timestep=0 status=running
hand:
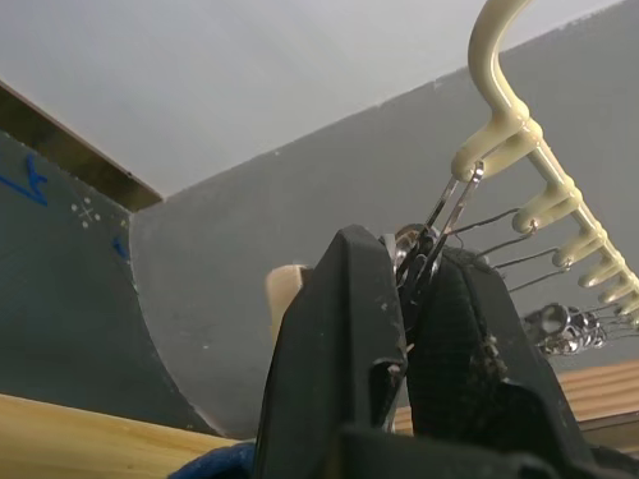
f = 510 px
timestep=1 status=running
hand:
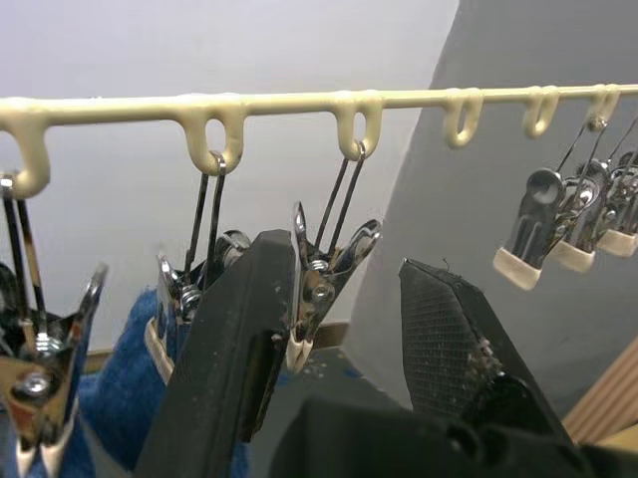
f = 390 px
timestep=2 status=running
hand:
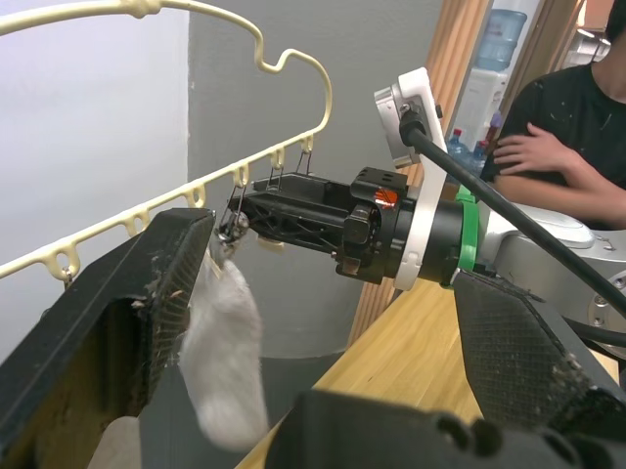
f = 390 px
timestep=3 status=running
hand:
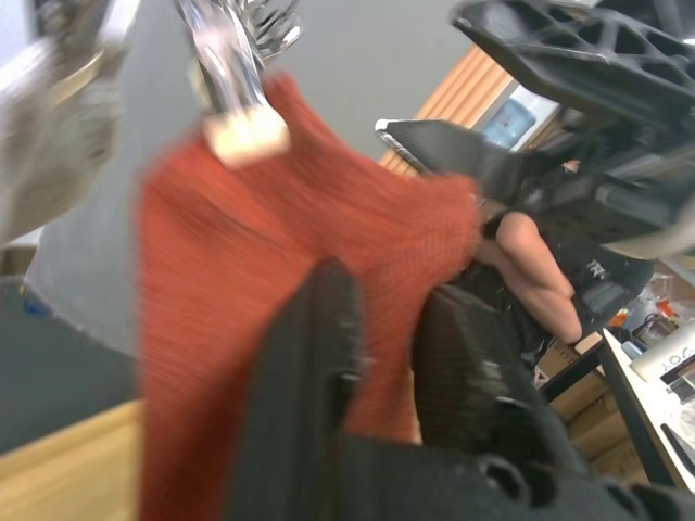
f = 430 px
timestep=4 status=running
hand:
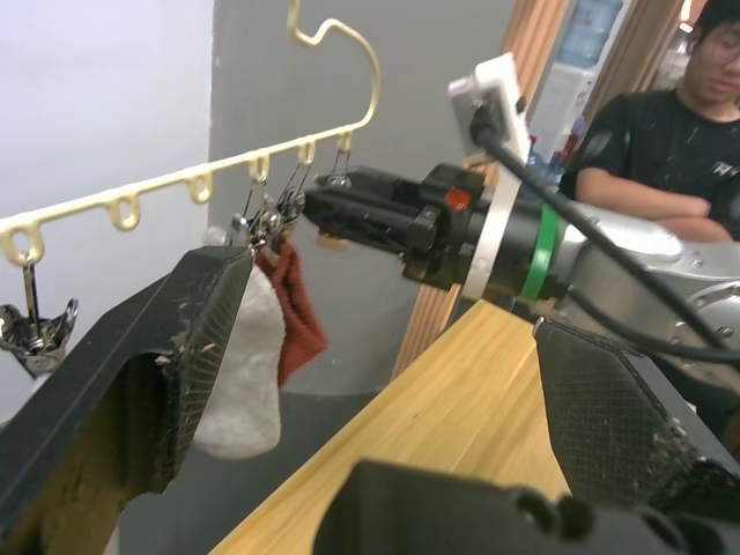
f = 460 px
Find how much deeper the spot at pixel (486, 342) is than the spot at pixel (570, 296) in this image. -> 30.0 cm
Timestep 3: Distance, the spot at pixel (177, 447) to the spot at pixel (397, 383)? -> 4.5 cm
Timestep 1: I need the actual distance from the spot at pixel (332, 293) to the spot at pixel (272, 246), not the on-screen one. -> 3.1 cm
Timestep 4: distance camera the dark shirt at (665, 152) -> 92.5 cm
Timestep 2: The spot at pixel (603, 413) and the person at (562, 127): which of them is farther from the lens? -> the person at (562, 127)
